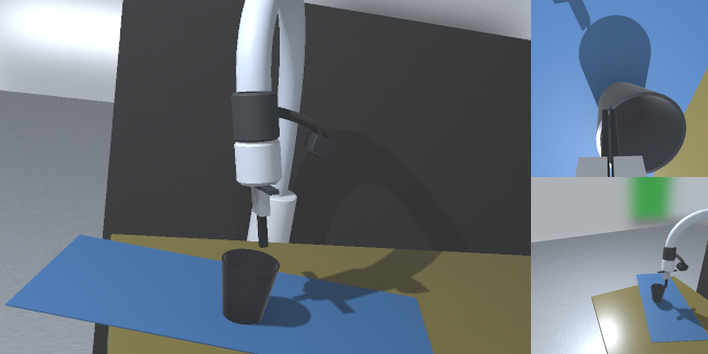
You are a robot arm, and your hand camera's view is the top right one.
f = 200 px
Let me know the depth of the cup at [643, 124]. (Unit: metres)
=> Approximately 0.223 metres
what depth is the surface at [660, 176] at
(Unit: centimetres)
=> Approximately 28.3 centimetres
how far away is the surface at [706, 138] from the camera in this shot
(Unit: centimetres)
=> Approximately 28.1 centimetres
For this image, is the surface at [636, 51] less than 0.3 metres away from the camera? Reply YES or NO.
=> YES
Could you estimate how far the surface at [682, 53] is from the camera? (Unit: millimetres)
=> Approximately 236 millimetres
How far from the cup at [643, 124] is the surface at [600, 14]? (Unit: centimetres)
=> Approximately 12.8 centimetres
